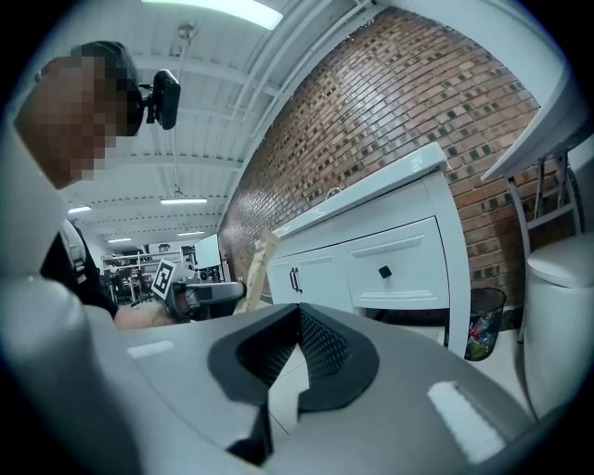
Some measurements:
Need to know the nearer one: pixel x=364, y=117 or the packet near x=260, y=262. the packet near x=260, y=262
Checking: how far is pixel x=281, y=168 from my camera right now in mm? about 1520 mm
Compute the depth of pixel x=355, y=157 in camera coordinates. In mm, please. about 829 mm
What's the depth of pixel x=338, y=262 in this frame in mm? about 472 mm
